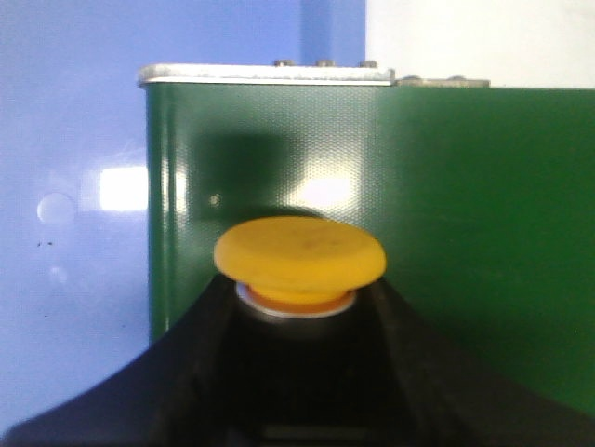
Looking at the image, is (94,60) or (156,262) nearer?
(156,262)

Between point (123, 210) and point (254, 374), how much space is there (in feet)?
0.420

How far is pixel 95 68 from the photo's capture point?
206 mm

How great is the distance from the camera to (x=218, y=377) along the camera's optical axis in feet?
0.304

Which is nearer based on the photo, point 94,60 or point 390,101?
point 390,101

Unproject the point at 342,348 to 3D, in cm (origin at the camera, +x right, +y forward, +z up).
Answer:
(1.0, 10.8, -3.4)

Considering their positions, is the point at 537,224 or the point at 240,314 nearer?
the point at 240,314

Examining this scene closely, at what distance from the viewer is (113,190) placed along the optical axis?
0.208 metres

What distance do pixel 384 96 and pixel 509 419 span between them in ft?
0.356

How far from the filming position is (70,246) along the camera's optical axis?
8.17 inches

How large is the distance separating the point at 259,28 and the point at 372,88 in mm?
85

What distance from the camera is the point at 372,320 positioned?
0.104m

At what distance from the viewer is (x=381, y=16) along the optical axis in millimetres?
214

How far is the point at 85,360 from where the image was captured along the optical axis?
20.8 cm

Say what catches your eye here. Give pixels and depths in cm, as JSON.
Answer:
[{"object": "button", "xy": [299, 259], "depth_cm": 10.7}, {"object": "green conveyor belt", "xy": [446, 223], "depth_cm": 15.3}]

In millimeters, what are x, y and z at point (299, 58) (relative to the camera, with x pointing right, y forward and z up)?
(1, 212, 67)

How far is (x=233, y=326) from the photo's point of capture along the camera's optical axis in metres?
0.105

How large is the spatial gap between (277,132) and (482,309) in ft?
0.298
